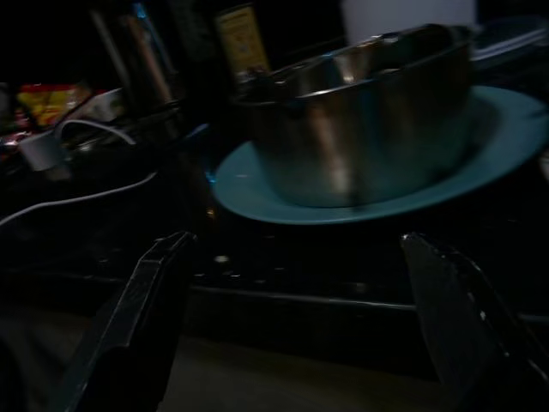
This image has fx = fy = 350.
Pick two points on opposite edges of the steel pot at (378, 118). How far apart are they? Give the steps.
Actual size ≈ 12.1 cm
Edge pixels: (260, 159), (469, 88)
Size in the image = √((469 - 260)² + (159 - 88)²) = 221 px
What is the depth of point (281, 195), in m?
0.22
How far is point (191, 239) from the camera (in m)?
0.10
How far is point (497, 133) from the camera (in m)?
0.20
